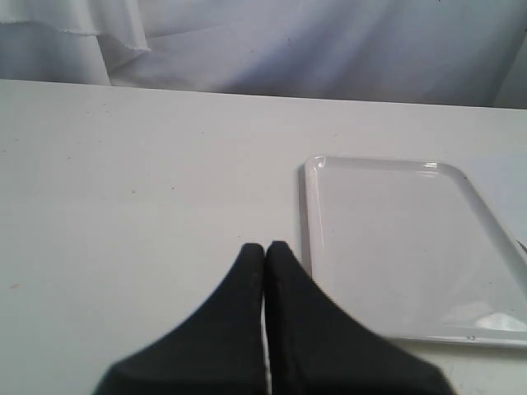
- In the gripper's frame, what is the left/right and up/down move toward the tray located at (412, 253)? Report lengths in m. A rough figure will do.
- right: 0.14 m, down: 0.13 m
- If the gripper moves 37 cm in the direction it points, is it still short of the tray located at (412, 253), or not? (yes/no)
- no
